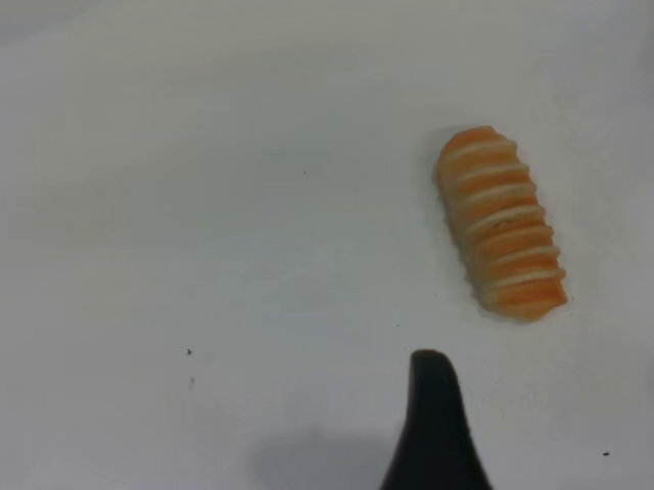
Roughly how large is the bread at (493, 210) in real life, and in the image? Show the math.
Physical size ≈ 13.6 cm
Endpoints: (463, 132), (536, 318)
Size in the image = sqrt((536 - 463)^2 + (318 - 132)^2) = 200 px
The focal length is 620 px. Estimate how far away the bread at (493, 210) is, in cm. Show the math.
Distance from the camera = focal length * physical size / size in the image = 620 * 13.6 / 200 = 42.2 cm
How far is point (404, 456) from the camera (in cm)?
9.1
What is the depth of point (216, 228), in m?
0.46
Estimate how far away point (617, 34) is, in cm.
50.7
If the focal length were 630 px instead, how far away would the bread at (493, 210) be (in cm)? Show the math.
Distance from the camera = focal length * physical size / size in the image = 630 * 13.6 / 200 = 42.8 cm
